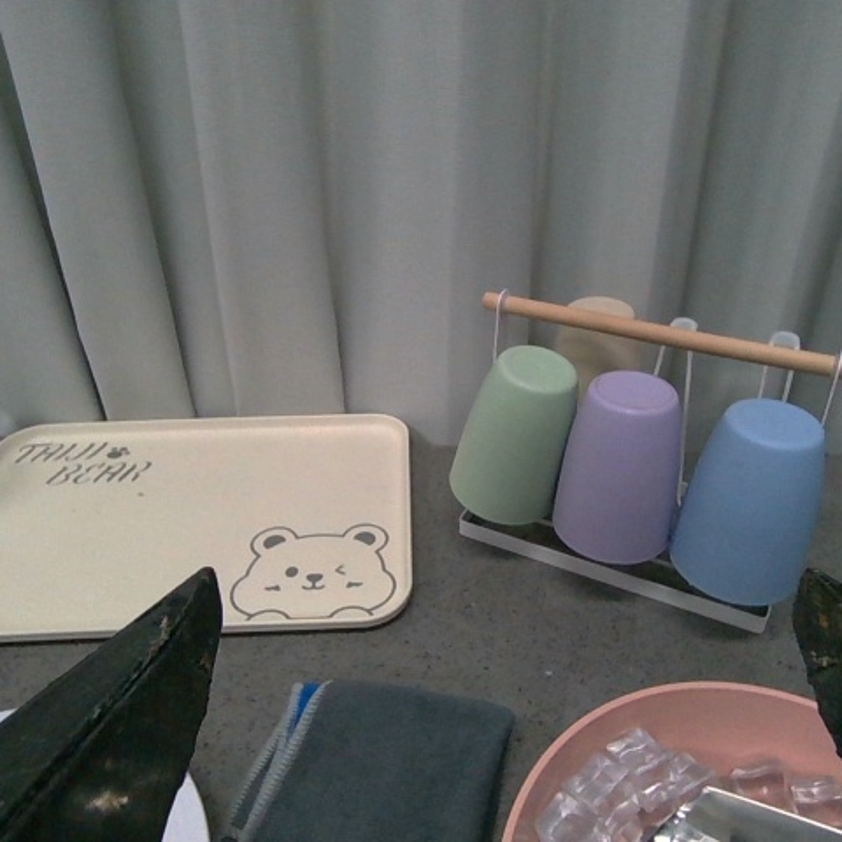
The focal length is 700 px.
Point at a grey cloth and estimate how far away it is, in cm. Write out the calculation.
Location: (374, 763)
Endpoints: (253, 761), (502, 761)
Size in the image = 502 − 253 = 249 px
True size ≈ 13.4 cm
Depth = focal length × true size ÷ size in the image = 700 × 13.4 ÷ 249 = 37.7 cm
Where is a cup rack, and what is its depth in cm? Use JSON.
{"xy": [632, 327], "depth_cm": 47.6}
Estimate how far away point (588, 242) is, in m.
0.591
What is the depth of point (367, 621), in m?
0.466
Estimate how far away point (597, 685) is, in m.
0.428
